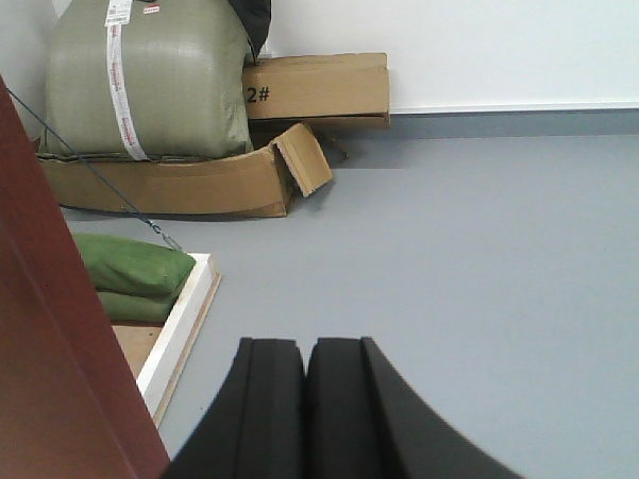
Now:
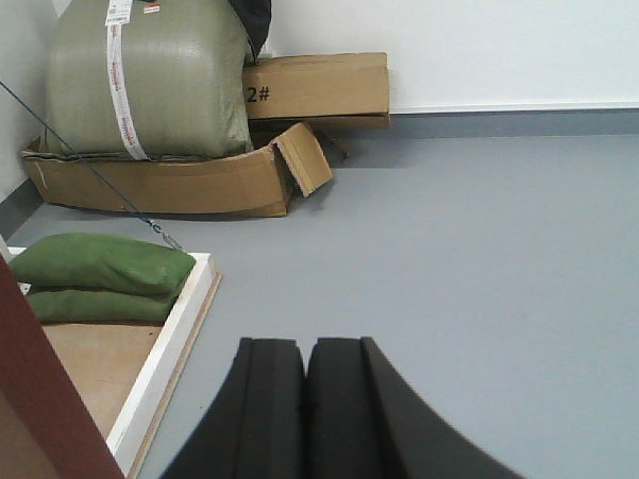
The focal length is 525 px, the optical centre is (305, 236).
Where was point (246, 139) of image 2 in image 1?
[246, 140]
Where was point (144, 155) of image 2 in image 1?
[143, 156]
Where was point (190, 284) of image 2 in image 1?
[190, 284]
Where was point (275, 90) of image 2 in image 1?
[275, 91]
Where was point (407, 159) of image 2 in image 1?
[407, 160]
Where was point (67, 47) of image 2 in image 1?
[67, 47]
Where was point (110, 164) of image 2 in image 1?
[109, 164]
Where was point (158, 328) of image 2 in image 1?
[158, 329]
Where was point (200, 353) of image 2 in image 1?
[200, 353]
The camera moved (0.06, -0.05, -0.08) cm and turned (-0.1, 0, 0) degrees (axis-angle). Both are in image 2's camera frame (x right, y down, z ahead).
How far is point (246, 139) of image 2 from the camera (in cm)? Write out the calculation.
In image 1: (246, 140)
Lens distortion: small
Without the rotation = (246, 140) rotated by (0.1, 0, 0) degrees = (246, 139)
Parallax in x = 246 - 246 = 0 px, too small to triangulate
Estimated depth: about 161.6 cm
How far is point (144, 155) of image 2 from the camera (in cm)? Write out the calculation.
In image 1: (143, 156)
Lens distortion: small
Without the rotation = (143, 156) rotated by (0.1, 0, 0) degrees = (143, 155)
Parallax in x = 143 - 144 = -1 px, too small to triangulate
Estimated depth: about 162.8 cm
